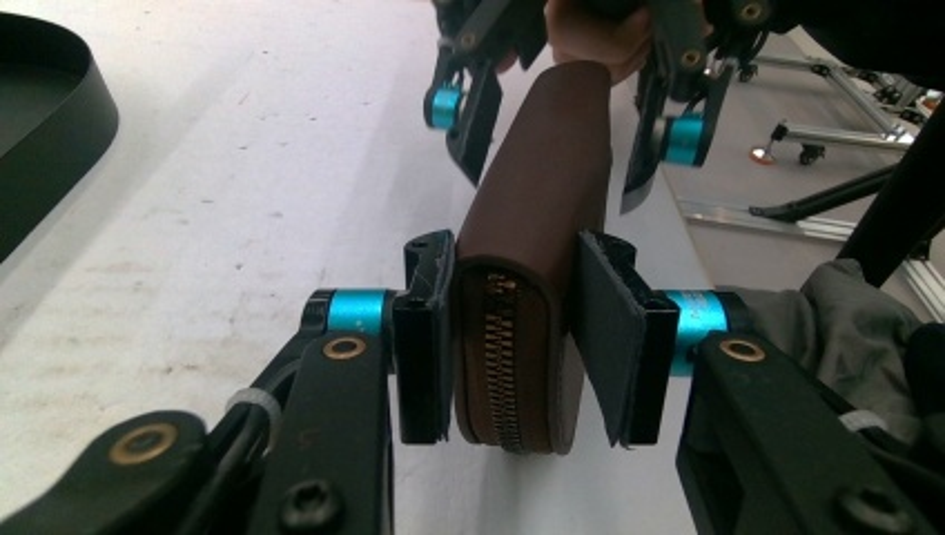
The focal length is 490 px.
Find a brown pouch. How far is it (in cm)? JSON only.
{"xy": [540, 201], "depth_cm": 10.7}
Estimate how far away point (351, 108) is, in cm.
27.8
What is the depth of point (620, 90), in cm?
32.8
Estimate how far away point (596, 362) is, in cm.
9.2
